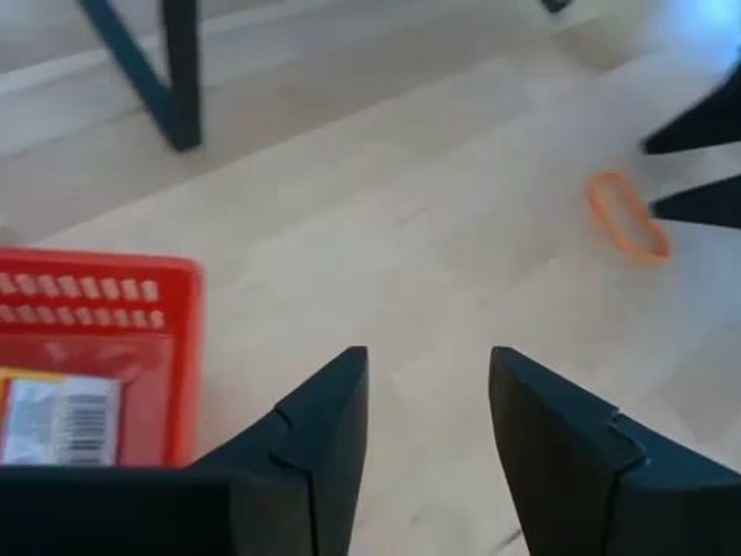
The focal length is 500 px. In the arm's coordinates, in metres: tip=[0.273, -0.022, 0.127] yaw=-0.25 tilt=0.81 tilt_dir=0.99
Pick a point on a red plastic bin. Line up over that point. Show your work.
Red plastic bin: at (62, 311)
Spot straight below the gripper: (309, 437)
Offset right in the picture ≈ -0.106 m
Offset up in the picture ≈ 0.042 m
Picture right, in the arm's axes = (cos(yaw), sin(yaw)) = (cos(-0.25), sin(-0.25)) = (0.969, -0.247)
Picture up, in the arm's axes = (-sin(yaw), cos(yaw)) = (0.247, 0.969)
Move = offset right × picture right + offset up × picture up = -0.106 × (0.969, -0.247) + 0.042 × (0.247, 0.969) = (-0.092, 0.067) m
Target = tip + move = (0.273, -0.022) + (-0.092, 0.067) = (0.181, 0.045) m
Length of the move = √((-0.092)² + 0.067²) = 0.114 m
Lined up before moving (within 0.02 m)? 0.114 ≥ 0.02, so no
